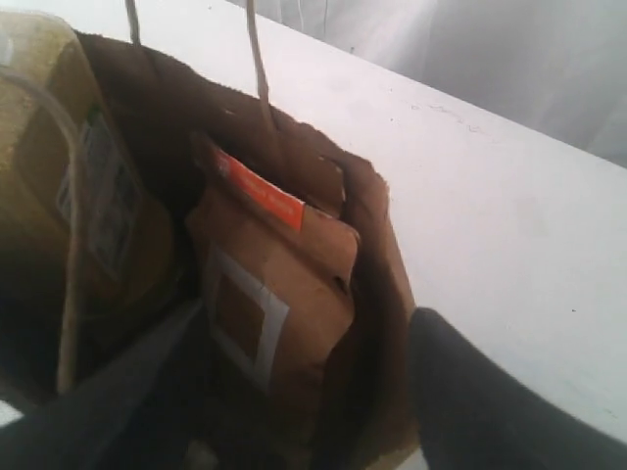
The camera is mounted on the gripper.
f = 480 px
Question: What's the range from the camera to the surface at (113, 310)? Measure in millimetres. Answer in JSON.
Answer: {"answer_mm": 258}

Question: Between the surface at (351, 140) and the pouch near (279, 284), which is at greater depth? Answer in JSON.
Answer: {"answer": "surface at (351, 140)"}

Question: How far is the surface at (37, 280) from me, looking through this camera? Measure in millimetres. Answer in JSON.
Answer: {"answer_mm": 225}

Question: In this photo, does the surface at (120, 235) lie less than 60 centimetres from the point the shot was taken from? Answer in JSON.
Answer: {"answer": true}

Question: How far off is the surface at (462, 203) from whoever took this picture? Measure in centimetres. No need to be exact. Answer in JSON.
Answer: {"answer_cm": 50}

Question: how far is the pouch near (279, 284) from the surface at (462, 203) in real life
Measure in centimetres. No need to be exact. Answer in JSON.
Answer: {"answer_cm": 30}

